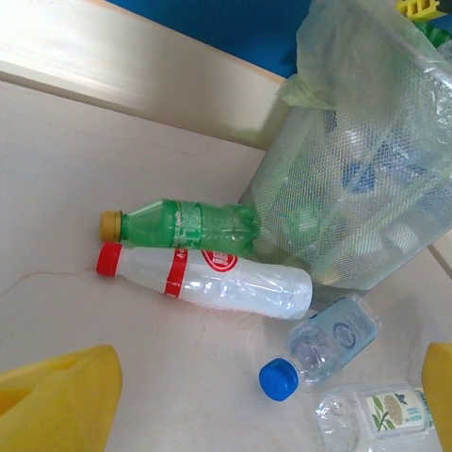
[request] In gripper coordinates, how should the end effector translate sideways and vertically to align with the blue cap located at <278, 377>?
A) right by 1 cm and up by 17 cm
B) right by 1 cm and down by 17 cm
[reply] B
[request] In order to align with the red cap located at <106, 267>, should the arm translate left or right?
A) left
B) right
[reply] A
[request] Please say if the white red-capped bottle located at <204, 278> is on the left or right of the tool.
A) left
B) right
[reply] A
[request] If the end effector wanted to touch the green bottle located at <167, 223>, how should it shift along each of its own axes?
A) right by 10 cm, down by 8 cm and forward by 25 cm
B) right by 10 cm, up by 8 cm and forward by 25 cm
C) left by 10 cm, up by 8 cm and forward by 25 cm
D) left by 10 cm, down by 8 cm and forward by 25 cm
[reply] D
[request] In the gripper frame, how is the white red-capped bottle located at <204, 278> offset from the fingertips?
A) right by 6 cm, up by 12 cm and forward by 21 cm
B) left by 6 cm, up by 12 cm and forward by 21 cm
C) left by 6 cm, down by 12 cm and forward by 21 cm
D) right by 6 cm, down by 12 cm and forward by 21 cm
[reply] C
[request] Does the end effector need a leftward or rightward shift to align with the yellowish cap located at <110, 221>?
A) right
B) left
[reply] B
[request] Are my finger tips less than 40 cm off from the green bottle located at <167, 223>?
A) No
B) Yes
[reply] B
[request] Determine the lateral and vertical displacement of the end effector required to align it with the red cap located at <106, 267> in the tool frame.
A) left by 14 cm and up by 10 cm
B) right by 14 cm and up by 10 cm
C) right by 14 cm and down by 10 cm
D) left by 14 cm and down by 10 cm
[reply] D
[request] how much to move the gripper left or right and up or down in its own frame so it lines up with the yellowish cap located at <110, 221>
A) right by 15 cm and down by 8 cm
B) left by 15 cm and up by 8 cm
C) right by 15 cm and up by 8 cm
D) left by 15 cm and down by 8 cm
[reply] D
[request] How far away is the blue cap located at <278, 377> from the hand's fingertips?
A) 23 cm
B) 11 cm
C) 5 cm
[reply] A
